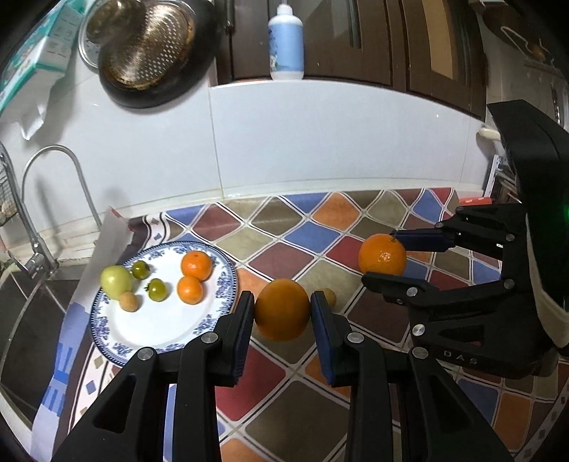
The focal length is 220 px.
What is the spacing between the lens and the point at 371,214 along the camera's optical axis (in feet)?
1.28

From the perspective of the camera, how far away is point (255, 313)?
112 millimetres

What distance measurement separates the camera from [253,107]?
30.7cm

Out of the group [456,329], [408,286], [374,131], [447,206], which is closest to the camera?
[456,329]

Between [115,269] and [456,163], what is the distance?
2.366 ft

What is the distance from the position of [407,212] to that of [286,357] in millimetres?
370

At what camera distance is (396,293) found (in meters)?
0.13

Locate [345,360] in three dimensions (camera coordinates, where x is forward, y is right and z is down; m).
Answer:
(0.070, 0.023, 0.044)

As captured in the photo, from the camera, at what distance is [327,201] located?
381 millimetres

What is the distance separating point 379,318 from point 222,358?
7.86 inches

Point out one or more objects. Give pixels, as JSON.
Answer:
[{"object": "small tan fruit", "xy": [329, 295]}]

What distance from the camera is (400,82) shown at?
0.34 metres

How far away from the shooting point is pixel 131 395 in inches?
1.80

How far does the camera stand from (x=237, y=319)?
0.09m

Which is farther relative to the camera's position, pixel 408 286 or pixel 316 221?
pixel 316 221

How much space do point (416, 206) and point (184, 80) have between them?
0.49 m

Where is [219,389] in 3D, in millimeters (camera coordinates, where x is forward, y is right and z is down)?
(159, -56, 134)
